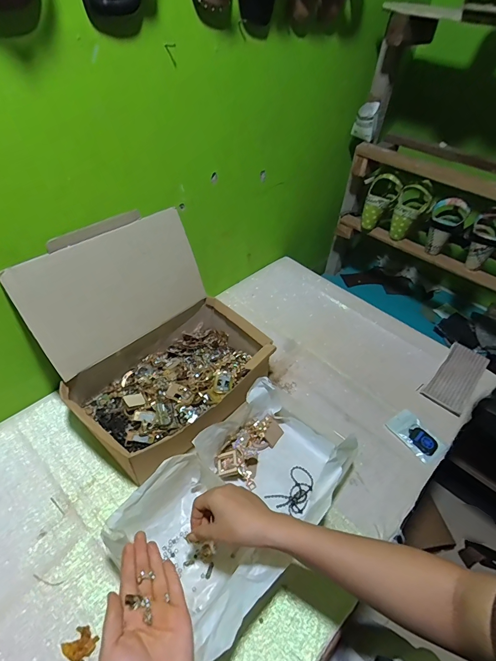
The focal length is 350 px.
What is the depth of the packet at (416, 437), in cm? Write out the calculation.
Edge pixels: (394, 416), (440, 461)
Real size ≈ 12.3 cm
Size in the image = sqrt((440 - 394)^2 + (461 - 416)^2) = 64 px
Depth = focal length * real size / size in the image = 350 * 12.3 / 64 = 67.3 cm
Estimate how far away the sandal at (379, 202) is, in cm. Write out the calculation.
Edge pixels: (391, 173), (366, 231)
Real size ≈ 17.0 cm
Size in the image = sqrt((391 - 366)^2 + (231 - 173)^2) = 63 px
Depth = focal length * real size / size in the image = 350 * 17.0 / 63 = 94.4 cm
